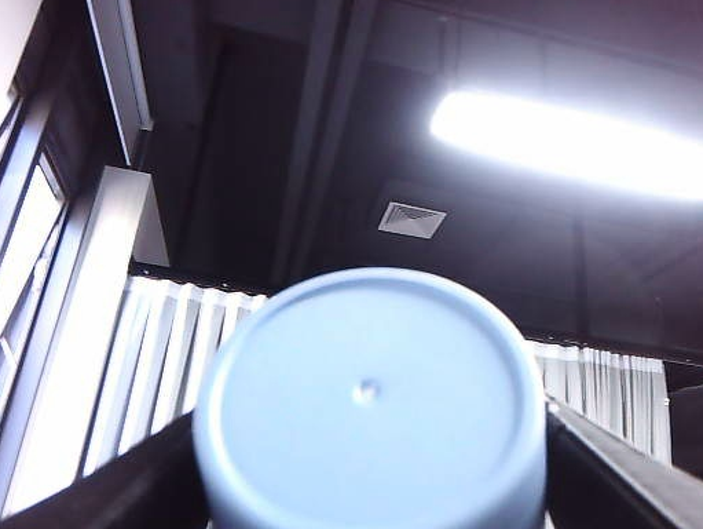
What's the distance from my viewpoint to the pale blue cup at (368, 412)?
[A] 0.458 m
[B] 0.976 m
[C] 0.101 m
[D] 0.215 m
C
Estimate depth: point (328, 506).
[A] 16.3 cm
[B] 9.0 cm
B
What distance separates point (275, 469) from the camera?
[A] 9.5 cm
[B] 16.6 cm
A
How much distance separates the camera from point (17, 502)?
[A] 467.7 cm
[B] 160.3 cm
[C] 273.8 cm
C
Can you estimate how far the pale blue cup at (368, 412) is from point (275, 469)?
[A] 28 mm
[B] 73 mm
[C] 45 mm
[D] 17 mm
D
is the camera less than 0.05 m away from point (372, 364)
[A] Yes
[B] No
B
